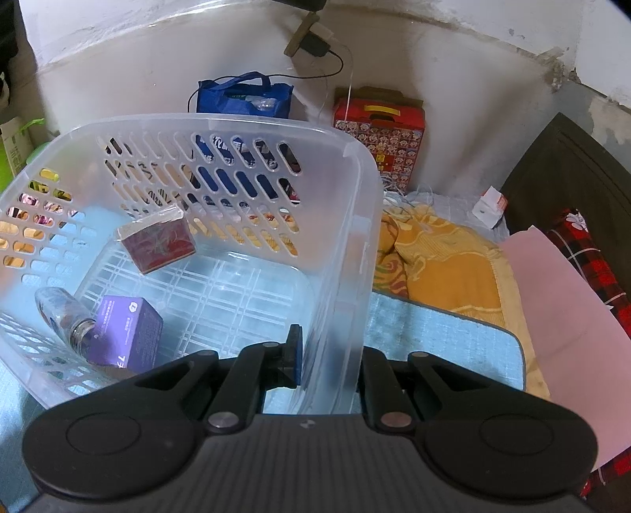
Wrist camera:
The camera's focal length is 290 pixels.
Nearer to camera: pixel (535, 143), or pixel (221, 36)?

Pixel (221, 36)

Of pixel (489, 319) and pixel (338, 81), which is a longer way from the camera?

Pixel (338, 81)

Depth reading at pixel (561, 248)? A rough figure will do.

21 inches

